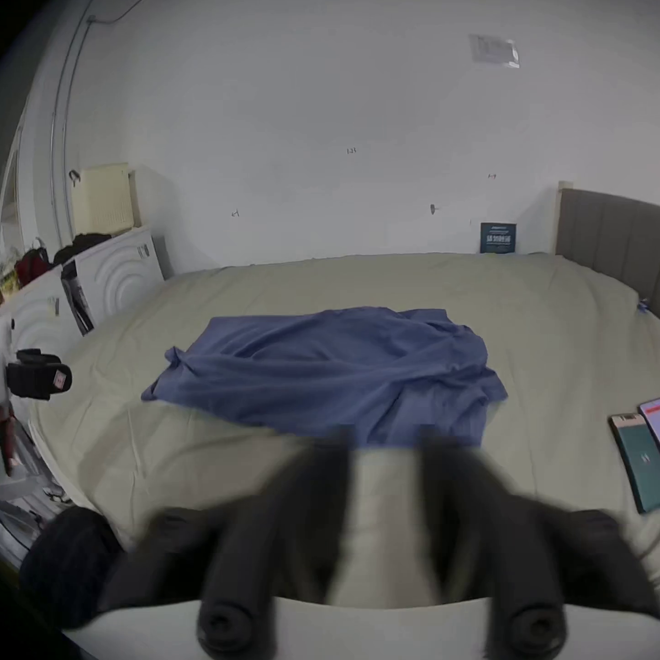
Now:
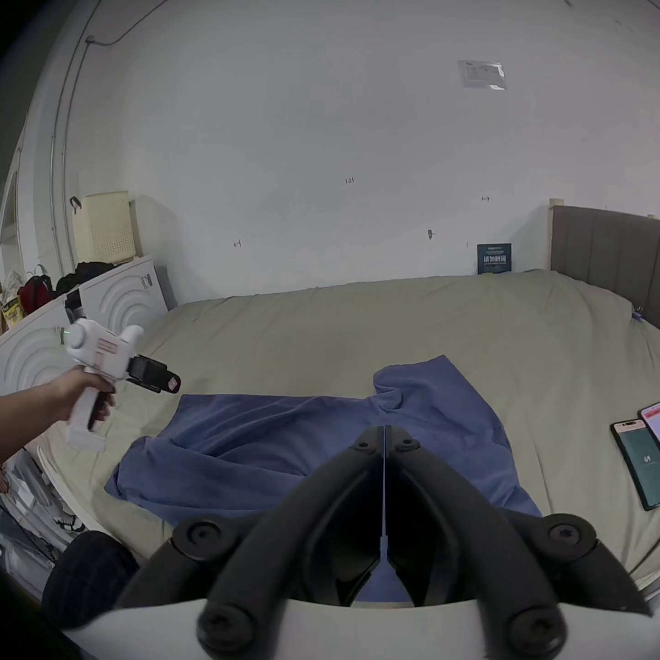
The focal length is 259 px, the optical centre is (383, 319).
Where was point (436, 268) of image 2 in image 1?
[437, 245]
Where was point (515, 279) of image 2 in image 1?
[519, 260]
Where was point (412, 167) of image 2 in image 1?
[417, 140]
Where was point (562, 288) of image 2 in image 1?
[566, 272]
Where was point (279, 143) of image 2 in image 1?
[281, 112]
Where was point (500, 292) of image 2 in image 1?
[502, 272]
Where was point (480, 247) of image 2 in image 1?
[484, 225]
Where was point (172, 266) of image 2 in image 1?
[170, 236]
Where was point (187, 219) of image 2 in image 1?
[186, 188]
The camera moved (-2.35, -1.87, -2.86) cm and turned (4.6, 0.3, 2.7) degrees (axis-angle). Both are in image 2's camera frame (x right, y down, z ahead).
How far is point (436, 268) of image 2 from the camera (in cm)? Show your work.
In image 1: (437, 245)
Lens distortion: small
Without the rotation = (437, 245) rotated by (-4.6, -0.3, -2.7) degrees = (432, 265)
Disparity in x = 432 - 436 = -4 px, too small to triangulate
Depth: about 119.9 cm
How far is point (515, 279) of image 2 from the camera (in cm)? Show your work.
In image 1: (519, 260)
Lens distortion: too large to triangulate
Depth: about 95.1 cm
